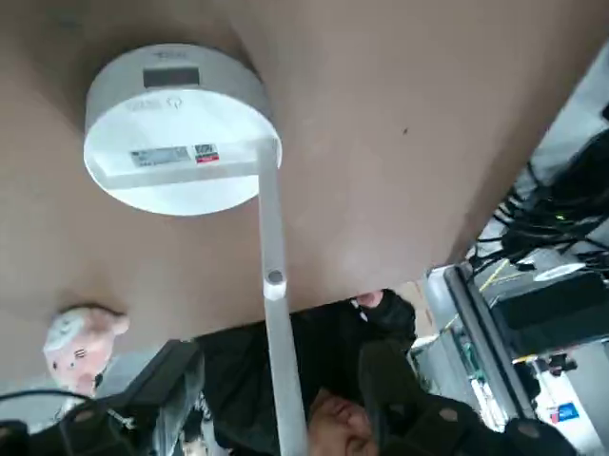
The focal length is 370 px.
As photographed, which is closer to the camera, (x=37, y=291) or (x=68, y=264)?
(x=68, y=264)

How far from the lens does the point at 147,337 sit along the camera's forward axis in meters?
0.638

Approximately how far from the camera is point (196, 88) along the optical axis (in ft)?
0.607

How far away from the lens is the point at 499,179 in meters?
0.416

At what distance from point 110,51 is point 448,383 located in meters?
5.132

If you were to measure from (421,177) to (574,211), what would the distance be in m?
0.214

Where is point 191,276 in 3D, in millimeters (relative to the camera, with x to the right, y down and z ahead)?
(-145, 56, 460)

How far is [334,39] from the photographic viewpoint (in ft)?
0.715

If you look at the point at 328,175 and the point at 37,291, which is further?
the point at 37,291

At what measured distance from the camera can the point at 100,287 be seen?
0.430m

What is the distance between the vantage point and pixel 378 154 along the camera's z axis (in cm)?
32.6

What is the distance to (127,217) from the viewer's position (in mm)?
324

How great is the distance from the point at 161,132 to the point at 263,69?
0.240ft

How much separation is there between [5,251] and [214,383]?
51.2 cm

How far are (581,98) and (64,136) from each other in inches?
16.27

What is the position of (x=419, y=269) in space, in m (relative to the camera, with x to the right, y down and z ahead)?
(0.194, 0.065, 0.638)

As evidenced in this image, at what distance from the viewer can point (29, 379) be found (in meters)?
0.700

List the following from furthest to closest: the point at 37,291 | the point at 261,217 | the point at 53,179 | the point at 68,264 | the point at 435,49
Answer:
the point at 37,291 → the point at 68,264 → the point at 53,179 → the point at 435,49 → the point at 261,217

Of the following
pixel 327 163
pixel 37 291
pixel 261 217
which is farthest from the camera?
pixel 37 291

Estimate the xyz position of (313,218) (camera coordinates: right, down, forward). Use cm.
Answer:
(0.7, -1.4, 40.2)

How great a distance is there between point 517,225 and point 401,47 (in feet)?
1.196

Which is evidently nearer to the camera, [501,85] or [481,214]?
[501,85]

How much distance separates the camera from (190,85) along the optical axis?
185mm
